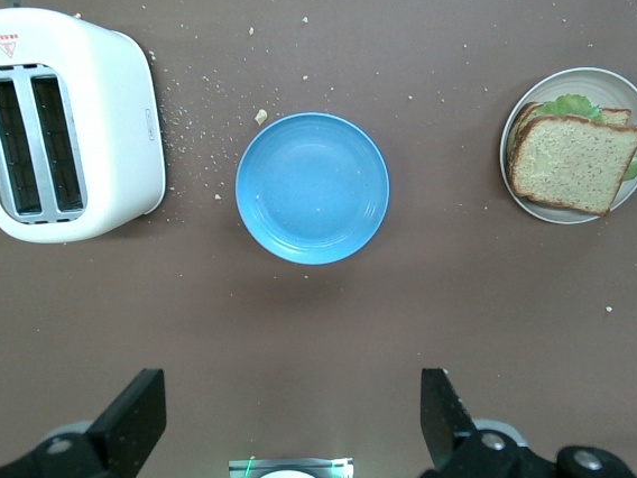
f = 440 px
I need to move sideways to line up with the white toaster at (57, 102), and the move is 25 centimetres left.
The white toaster at (57, 102) lies ahead of the gripper tips, along the gripper axis, by 28 centimetres.
Distance from the claw tips to the blue plate at (312, 177) is estimated at 43 centimetres.
